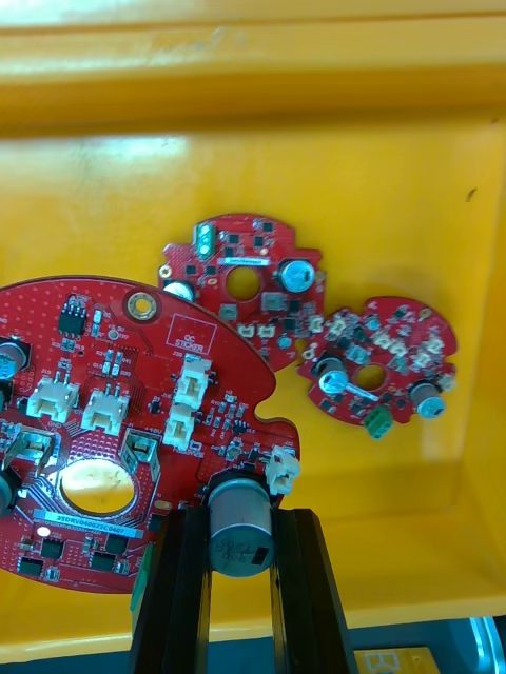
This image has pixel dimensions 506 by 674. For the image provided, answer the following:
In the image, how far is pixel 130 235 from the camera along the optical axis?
0.730ft

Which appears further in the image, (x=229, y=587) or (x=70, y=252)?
(x=229, y=587)

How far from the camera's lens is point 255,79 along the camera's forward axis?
0.15 meters

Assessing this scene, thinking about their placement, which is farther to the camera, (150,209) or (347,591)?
(347,591)

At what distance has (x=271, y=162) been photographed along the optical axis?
214mm

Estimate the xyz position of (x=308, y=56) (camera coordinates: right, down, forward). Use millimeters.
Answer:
(23, -94, 142)

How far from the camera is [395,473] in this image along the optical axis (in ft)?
0.95

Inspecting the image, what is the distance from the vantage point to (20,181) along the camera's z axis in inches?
8.27

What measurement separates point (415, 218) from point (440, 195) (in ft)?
0.06

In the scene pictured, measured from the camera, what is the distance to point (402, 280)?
240mm

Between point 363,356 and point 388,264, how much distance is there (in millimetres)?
55

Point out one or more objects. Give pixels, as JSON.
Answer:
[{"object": "large round red circuit board", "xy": [116, 421]}]

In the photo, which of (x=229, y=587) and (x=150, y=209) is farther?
(x=229, y=587)

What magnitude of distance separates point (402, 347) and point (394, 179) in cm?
9.3

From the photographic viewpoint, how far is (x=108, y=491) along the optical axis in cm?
28.1

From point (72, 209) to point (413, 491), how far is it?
11.40 inches

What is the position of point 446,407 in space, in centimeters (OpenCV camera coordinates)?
(13.4, 5.3, 27.1)

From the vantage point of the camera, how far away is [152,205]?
0.715ft
